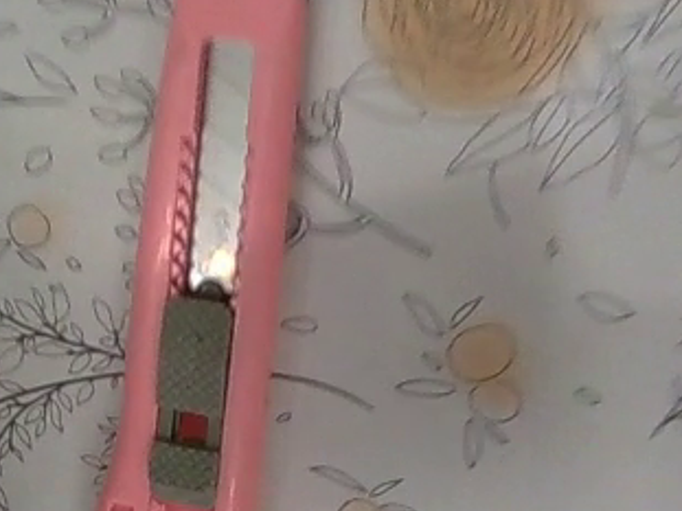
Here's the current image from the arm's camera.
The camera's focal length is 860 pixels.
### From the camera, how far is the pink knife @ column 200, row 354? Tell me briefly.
The pink knife @ column 200, row 354 sits about 15.8 centimeters away.

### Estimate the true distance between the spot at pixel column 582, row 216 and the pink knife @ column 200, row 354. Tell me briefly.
That's roughly 7.5 centimeters.

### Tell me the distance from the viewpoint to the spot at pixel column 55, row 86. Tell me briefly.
That's 16.7 centimeters.

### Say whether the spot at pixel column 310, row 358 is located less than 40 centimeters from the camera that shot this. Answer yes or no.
yes

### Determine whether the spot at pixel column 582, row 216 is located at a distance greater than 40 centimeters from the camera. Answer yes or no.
no

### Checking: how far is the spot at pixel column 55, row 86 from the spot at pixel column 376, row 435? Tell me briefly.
Approximately 9.4 centimeters.

